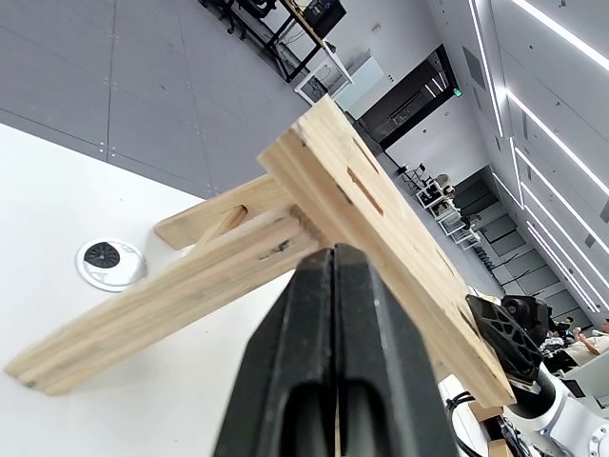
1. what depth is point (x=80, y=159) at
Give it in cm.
It's roughly 33.9 cm from the lens.
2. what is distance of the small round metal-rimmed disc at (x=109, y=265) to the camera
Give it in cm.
Approximately 30.0 cm.
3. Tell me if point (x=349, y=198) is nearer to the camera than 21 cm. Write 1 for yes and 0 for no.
1
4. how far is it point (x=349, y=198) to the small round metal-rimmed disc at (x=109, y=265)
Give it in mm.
Around 300 mm, point to point.
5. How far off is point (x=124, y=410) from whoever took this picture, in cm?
Its depth is about 24.1 cm.
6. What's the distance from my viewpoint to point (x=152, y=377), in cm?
The camera is 27.0 cm from point (x=152, y=377).
